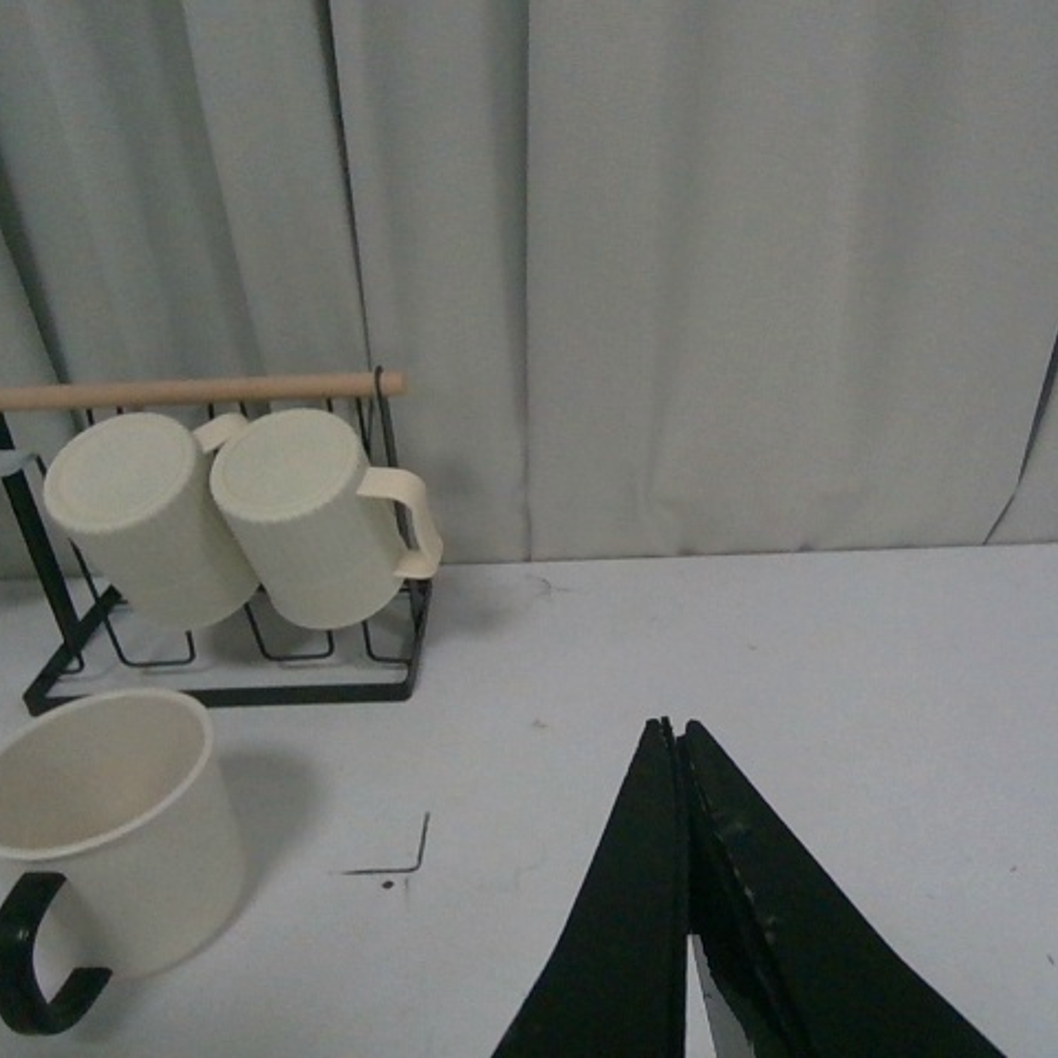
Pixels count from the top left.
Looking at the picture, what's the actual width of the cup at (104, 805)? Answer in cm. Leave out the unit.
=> 8
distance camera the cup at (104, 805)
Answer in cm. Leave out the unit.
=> 39
